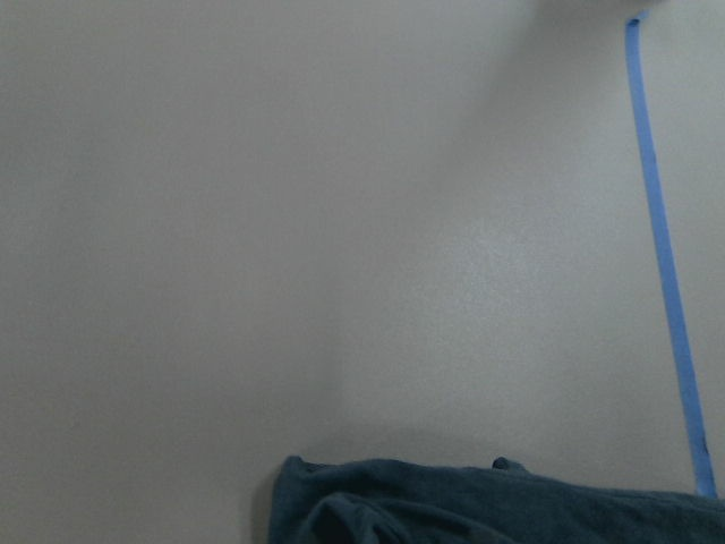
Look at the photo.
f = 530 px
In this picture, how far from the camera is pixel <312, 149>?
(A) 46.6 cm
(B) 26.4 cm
B

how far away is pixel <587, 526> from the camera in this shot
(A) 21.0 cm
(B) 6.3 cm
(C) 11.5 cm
A

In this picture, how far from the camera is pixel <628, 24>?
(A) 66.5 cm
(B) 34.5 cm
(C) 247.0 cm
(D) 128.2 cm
B

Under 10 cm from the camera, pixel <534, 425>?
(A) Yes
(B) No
B

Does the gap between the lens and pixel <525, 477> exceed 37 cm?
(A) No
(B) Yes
A

